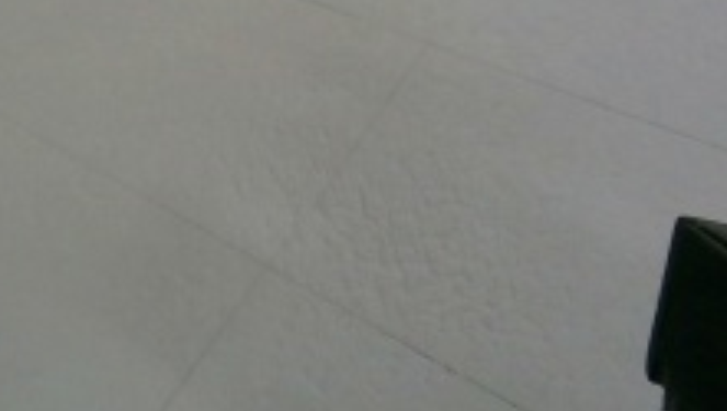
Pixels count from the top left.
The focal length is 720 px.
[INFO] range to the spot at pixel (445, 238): 0.202 m
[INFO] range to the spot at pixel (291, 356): 0.186 m
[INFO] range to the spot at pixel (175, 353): 0.187 m
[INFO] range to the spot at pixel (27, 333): 0.190 m
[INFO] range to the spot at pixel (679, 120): 0.220 m
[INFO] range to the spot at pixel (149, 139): 0.222 m
